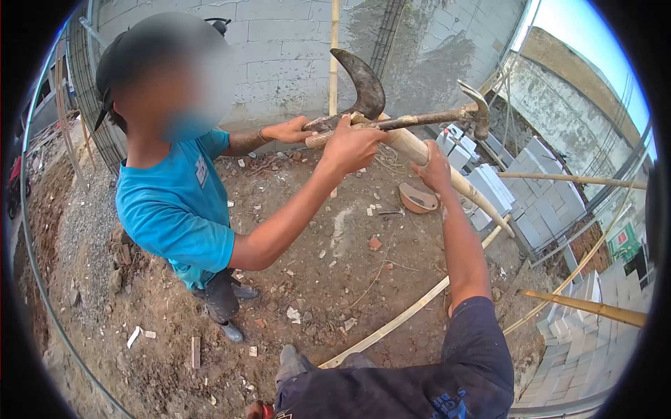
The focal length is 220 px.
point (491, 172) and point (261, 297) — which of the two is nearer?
point (261, 297)

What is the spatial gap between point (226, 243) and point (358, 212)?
1.55 m

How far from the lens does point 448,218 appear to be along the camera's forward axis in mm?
438

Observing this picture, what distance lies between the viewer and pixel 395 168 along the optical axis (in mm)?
2308

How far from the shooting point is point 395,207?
1.90m

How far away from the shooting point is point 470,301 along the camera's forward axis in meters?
0.29

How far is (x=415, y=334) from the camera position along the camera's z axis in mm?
1322

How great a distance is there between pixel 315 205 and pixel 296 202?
1.27 inches

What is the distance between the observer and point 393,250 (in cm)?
168.5

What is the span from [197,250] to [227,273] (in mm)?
458

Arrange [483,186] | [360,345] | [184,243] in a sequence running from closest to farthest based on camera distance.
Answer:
[184,243] < [360,345] < [483,186]

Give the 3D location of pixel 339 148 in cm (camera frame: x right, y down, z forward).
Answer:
(0.8, -10.3, 32.9)

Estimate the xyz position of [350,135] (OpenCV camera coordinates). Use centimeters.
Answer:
(2.6, -12.5, 32.7)

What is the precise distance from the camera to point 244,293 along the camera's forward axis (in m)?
1.23

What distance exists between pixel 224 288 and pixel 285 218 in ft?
1.89

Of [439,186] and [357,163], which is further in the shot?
[439,186]

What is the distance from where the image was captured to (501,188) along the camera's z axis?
192.9 centimetres

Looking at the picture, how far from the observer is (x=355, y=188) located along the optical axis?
1.98m

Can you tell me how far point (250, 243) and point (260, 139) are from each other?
321 mm

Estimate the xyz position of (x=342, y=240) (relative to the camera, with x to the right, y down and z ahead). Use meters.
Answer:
(0.065, 0.208, 1.680)

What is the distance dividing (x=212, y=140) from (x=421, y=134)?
9.588 feet

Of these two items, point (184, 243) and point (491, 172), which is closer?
point (184, 243)

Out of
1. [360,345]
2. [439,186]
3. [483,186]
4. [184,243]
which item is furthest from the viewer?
[483,186]
